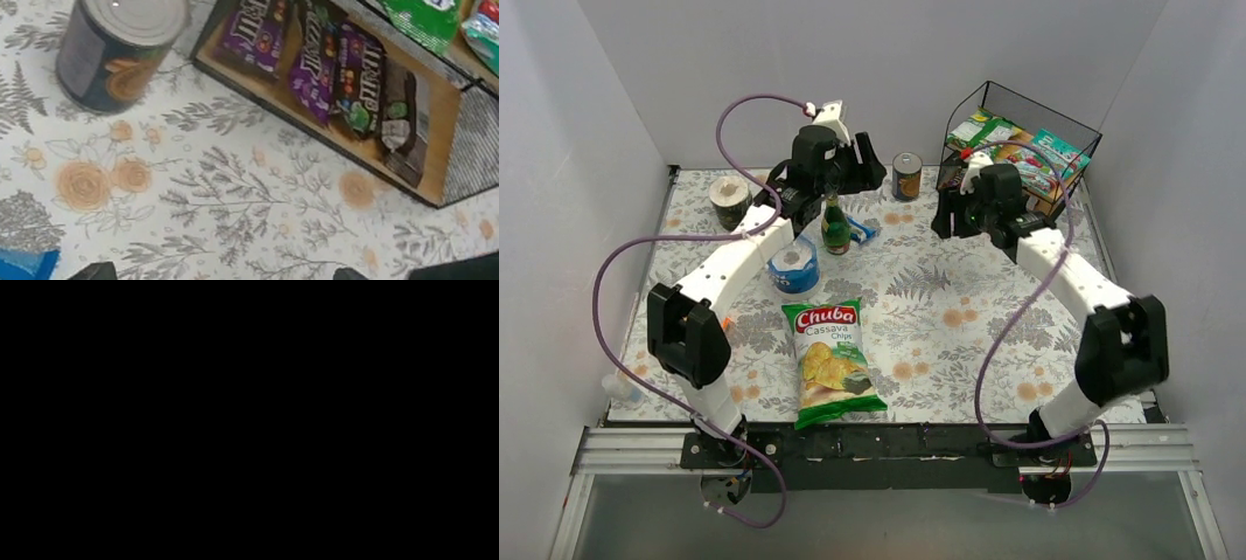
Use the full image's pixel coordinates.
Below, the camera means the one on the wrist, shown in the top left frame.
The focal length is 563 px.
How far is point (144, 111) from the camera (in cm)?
47.1
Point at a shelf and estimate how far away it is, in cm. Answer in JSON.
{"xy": [481, 142], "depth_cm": 64.6}
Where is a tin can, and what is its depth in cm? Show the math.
Pixel: (118, 26)
Edge pixels: (71, 17), (171, 48)
Apparent size = √((171 - 71)² + (48 - 17)²) = 105 px
Physical size ≈ 6.8 cm
Depth = focal length · physical size / apparent size = 563 · 6.8 / 105 = 36.5 cm
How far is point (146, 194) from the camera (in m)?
0.450
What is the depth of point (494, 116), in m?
0.670
